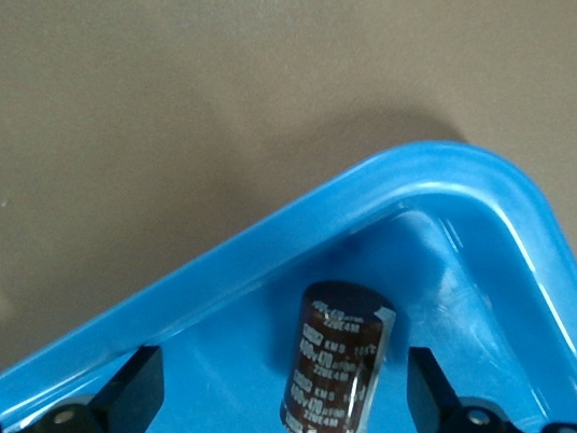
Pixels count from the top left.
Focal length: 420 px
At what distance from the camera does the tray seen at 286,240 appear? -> I'd say 4.6 in.
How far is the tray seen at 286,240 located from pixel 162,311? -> The distance is about 1.7 in.
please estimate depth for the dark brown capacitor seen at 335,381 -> I'd say 5.0 in.
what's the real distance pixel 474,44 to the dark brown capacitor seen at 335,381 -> They're about 4.5 in apart.
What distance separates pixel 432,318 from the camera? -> Maybe 5.9 in.
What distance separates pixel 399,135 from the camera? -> I'd estimate 5.3 in.
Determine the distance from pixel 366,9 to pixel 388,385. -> They're about 5.3 in apart.
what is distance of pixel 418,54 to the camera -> 5.1 in.
